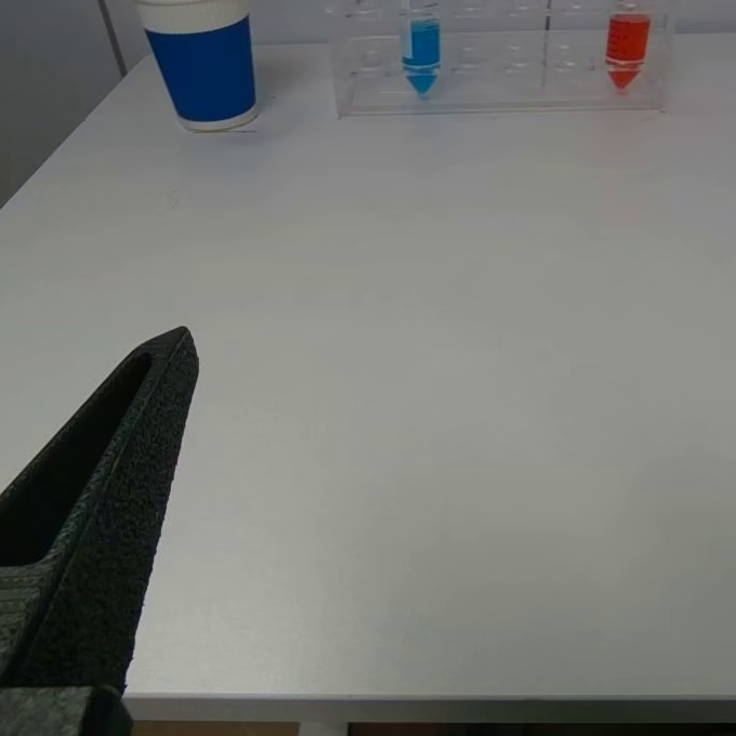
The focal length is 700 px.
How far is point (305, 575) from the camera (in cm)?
23.7
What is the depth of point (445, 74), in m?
0.510
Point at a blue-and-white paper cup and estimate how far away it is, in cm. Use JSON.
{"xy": [202, 92], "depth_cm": 48.2}
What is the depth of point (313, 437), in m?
0.282
